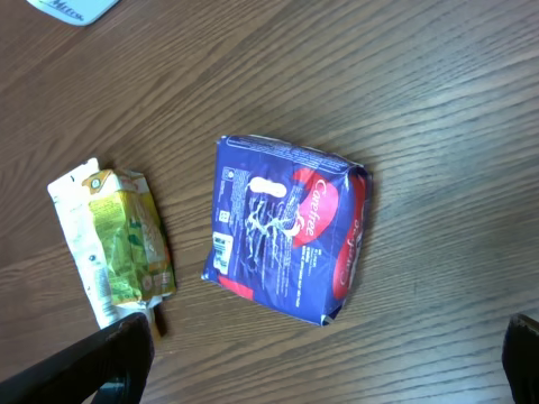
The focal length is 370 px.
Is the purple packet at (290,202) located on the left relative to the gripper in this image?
Yes.
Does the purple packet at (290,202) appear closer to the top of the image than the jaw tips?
Yes.
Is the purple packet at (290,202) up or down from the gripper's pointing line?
Down.
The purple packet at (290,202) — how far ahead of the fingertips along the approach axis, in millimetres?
Approx. 170 millimetres.
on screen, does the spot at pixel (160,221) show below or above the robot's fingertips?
Above.
